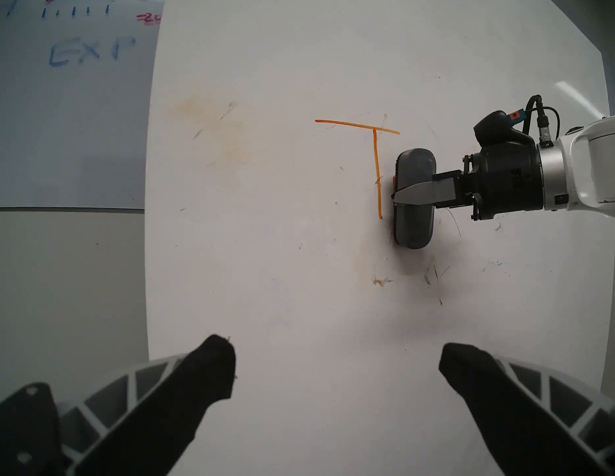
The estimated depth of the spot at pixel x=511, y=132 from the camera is 32.0 centimeters.
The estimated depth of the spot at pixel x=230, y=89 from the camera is 32.8 centimeters.
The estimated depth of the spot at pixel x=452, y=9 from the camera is 47.5 centimeters.
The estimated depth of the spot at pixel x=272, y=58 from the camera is 34.8 centimeters.
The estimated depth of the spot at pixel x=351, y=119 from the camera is 39.2 centimeters.
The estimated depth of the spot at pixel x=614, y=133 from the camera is 24.4 centimeters.
